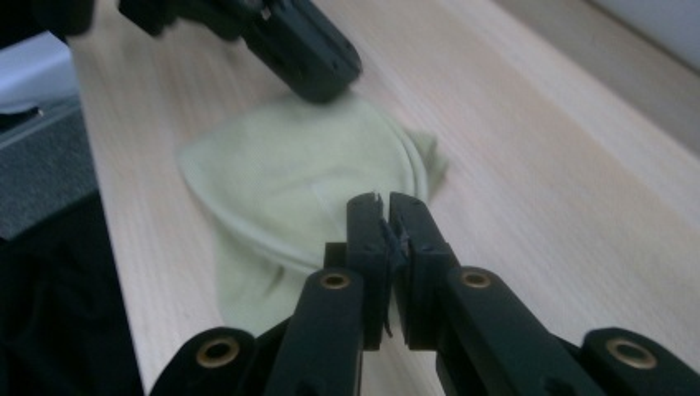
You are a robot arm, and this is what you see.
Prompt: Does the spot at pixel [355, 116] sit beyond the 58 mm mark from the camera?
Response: yes

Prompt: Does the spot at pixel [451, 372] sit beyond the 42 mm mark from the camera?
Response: yes

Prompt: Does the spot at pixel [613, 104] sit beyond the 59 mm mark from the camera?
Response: yes

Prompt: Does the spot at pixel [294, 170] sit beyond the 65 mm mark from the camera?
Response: yes

